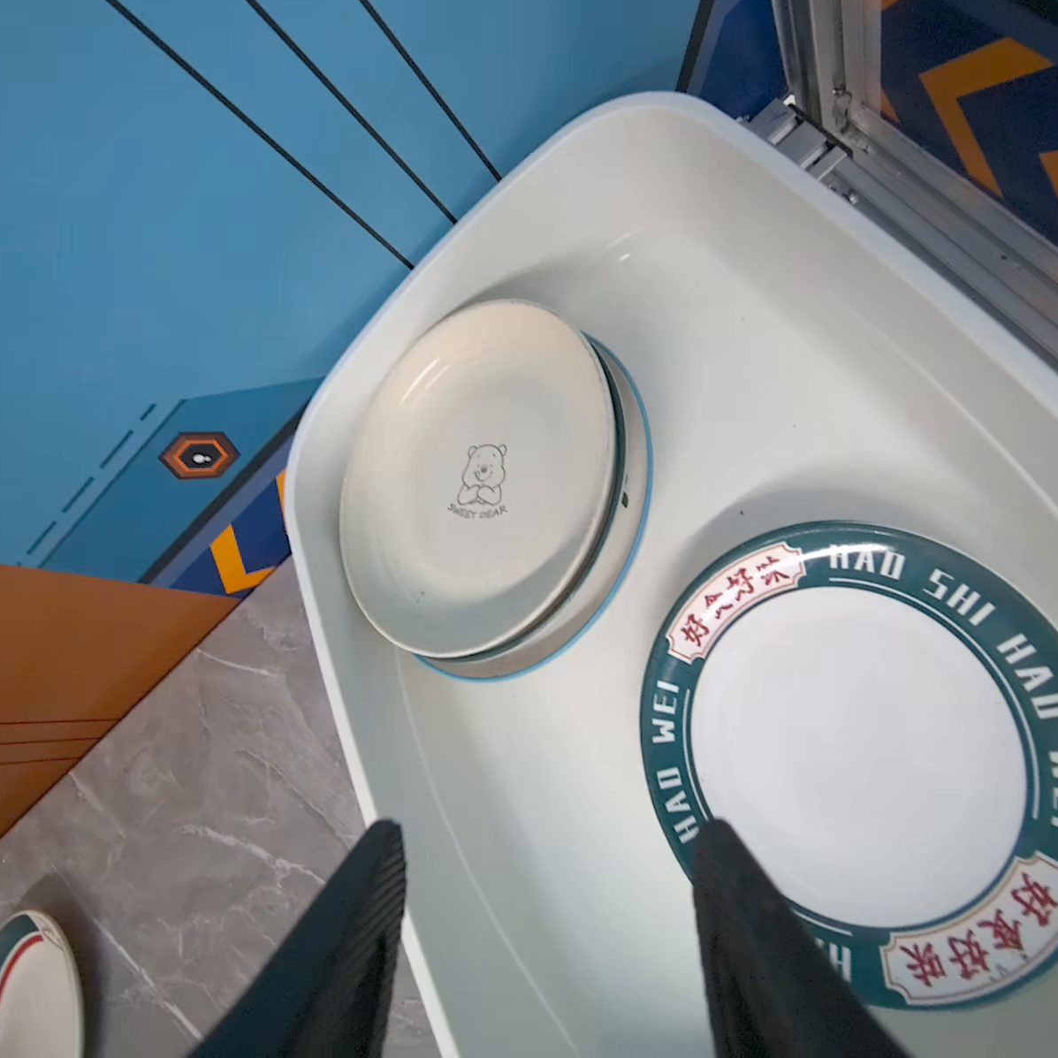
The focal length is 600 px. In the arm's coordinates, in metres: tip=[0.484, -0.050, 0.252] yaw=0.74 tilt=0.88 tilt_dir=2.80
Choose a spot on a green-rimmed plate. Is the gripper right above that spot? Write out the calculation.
Green-rimmed plate: at (876, 713)
Spot straight below the gripper: (775, 743)
Offset right in the picture ≈ 0.045 m
Offset up in the picture ≈ 0.013 m
Picture right, in the arm's axes = (cos(yaw), sin(yaw)) = (cos(0.74), sin(0.74)) = (0.738, 0.674)
Picture up, in the arm's axes = (-sin(yaw), cos(yaw)) = (-0.674, 0.738)
Move = offset right × picture right + offset up × picture up = 0.045 × (0.738, 0.674) + 0.013 × (-0.674, 0.738) = (0.024, 0.040) m
Goal = tip + move = (0.484, -0.050) + (0.024, 0.040) = (0.508, -0.010) m
Distance to move = √(0.024² + 0.040²) = 0.047 m
Lined up (within 0.02 m)? 0.047 ≥ 0.02, so no
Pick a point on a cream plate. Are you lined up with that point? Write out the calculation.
Cream plate: at (481, 463)
Spot straight below the gripper: (775, 743)
Offset right in the picture ≈ -0.156 m
Offset up in the picture ≈ 0.154 m
Picture right, in the arm's axes = (cos(yaw), sin(yaw)) = (cos(0.74), sin(0.74)) = (0.738, 0.674)
Picture up, in the arm's axes = (-sin(yaw), cos(yaw)) = (-0.674, 0.738)
Move = offset right × picture right + offset up × picture up = -0.156 × (0.738, 0.674) + 0.154 × (-0.674, 0.738) = (-0.219, 0.009) m
Goal = tip + move = (0.484, -0.050) + (-0.219, 0.009) = (0.265, -0.041) m
Distance to move = √((-0.219)² + 0.009²) = 0.219 m
Lined up (within 0.02 m)? 0.219 ≥ 0.02, so no
